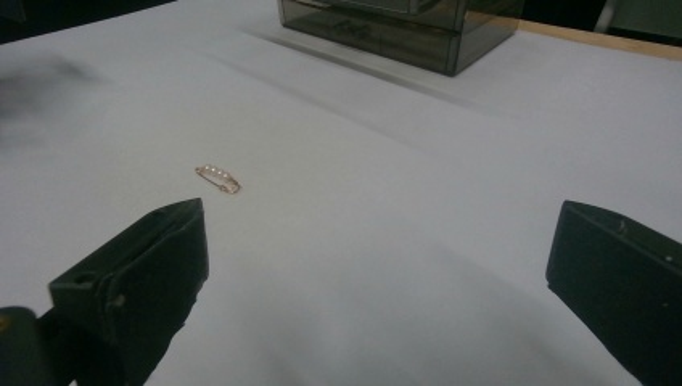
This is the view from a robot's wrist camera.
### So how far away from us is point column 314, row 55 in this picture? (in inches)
14.2

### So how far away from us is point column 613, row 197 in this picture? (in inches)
7.7

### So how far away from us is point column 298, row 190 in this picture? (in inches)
8.4

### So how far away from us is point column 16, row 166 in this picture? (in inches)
9.7

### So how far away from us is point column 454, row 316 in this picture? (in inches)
6.0

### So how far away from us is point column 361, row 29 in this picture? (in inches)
13.8

